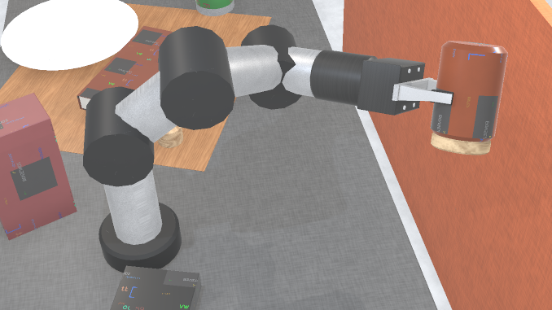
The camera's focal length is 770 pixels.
> What distance separates the box near (20, 164) from the camera, in m? No need to be exact.
0.9 m.
> Between point (60, 205) and point (213, 17), which is at greater depth?
Point (213, 17).
> how far away is the plate near (69, 32) from the camera in this shot
Answer in m. No need to be exact.
1.3 m.
> From the camera's point of view, is point (100, 32) more than 0.7 m away?
Yes.
